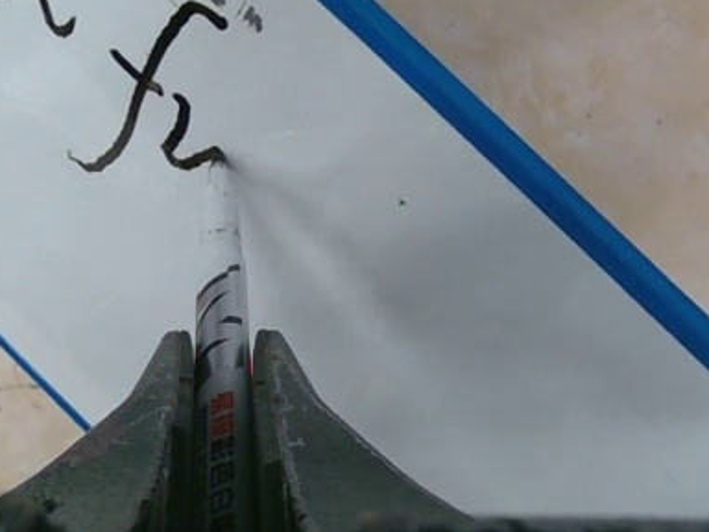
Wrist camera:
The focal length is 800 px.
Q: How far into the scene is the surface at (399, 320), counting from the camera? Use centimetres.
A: Estimated at 18.3 centimetres.
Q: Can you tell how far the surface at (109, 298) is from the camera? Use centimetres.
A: It's roughly 23.7 centimetres from the lens.
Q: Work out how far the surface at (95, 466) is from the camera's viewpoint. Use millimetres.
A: Close to 80 millimetres.
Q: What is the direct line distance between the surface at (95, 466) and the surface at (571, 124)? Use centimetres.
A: I get 29.2 centimetres.
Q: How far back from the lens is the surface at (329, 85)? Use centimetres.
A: Looks like 15.7 centimetres.
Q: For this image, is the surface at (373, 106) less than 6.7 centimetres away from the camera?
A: no
